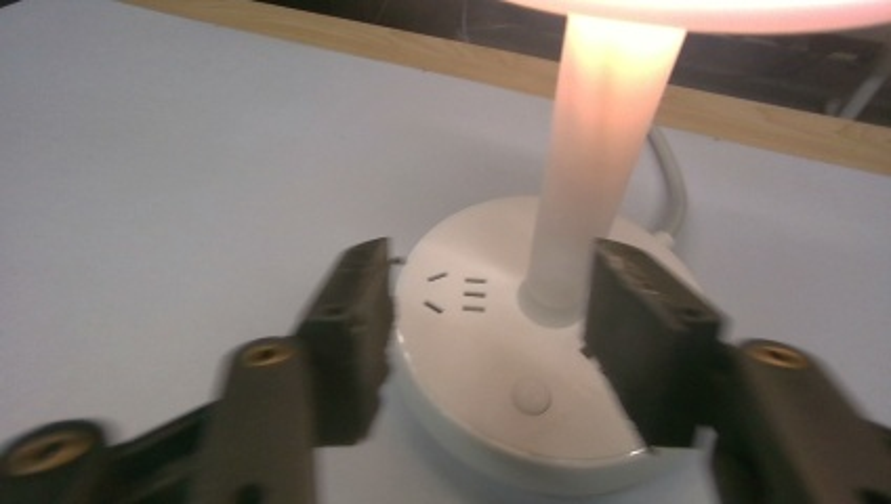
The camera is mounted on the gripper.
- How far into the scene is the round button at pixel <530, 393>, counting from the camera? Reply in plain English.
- In this image, the depth of the round button at pixel <530, 393> is roughly 0.144 m.
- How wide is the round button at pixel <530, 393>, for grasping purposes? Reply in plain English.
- The breadth of the round button at pixel <530, 393> is about 0.011 m.
